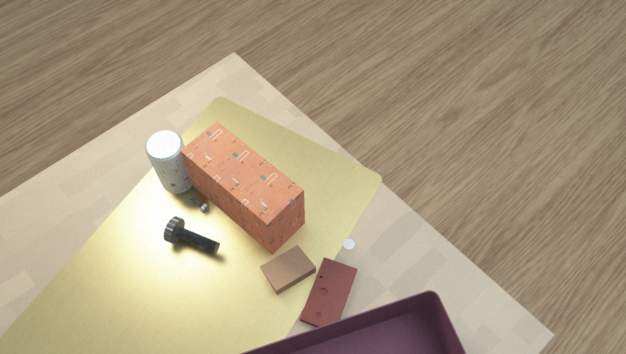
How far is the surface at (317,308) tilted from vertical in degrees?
89
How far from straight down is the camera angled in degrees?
31
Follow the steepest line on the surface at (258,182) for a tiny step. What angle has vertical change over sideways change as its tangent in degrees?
0
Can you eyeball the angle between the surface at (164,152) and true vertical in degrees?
90
